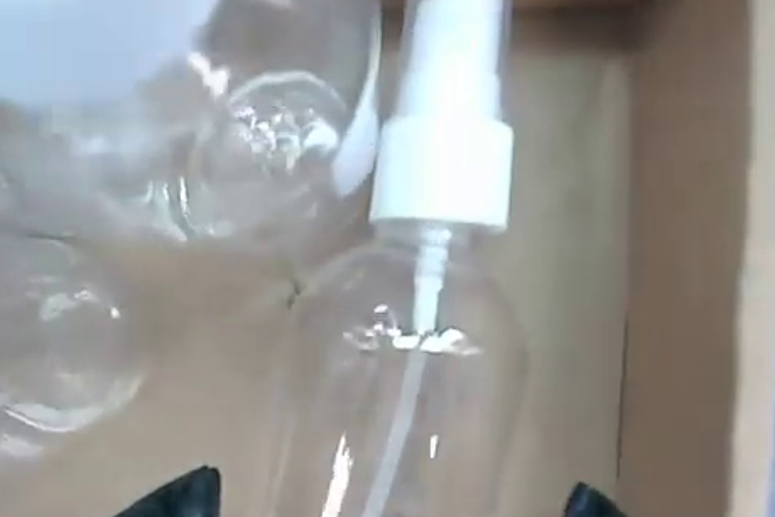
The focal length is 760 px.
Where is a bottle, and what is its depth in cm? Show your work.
Location: (401, 382)
Opposite edges: (288, 349), (517, 399)
Size in the image = √((517 − 288)² + (399 − 349)²) = 234 px
Real size ≈ 4.6 cm
Distance from the camera = focal length × real size ÷ size in the image = 760 × 4.6 ÷ 234 = 14.9 cm
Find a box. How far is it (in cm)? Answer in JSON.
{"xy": [642, 255], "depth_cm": 13.7}
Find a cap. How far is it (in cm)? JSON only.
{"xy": [446, 137], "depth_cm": 12.6}
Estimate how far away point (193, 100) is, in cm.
15.1
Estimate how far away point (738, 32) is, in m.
0.105
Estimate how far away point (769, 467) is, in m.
0.106
